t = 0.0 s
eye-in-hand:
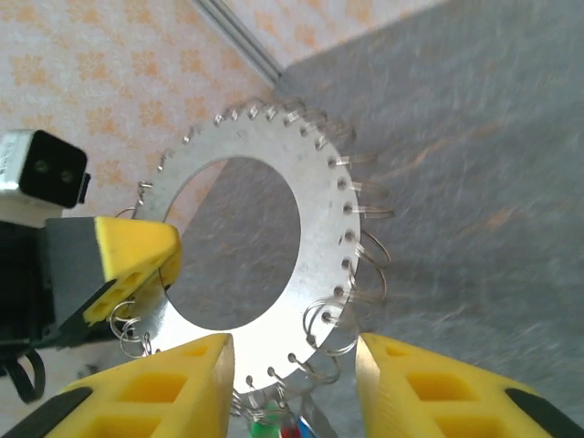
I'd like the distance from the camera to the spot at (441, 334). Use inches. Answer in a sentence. I'd estimate 10.0 inches.
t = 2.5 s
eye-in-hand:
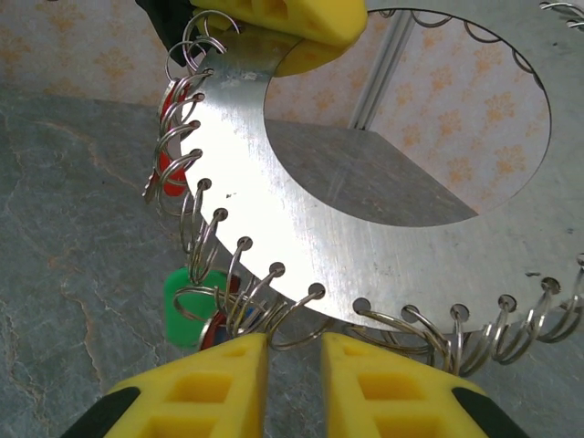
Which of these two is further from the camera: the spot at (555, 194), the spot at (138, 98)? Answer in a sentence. The spot at (138, 98), it's more distant.
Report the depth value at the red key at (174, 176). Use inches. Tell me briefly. About 4.5 inches from the camera.
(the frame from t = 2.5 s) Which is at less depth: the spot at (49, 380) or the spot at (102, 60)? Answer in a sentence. The spot at (49, 380) is nearer the lens.
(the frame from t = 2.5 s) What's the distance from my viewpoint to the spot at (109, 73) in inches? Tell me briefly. About 23.5 inches.
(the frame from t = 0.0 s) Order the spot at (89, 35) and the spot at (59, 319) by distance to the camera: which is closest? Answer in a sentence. That would be the spot at (59, 319).
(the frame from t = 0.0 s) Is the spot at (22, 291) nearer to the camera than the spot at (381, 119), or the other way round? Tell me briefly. Closer: the spot at (22, 291)
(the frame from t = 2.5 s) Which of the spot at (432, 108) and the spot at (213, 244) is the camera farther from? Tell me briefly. the spot at (432, 108)
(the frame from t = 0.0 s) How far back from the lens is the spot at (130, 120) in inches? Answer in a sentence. I'd estimate 26.6 inches.
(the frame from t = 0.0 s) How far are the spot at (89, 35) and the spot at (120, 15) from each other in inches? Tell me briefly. Just about 2.8 inches.
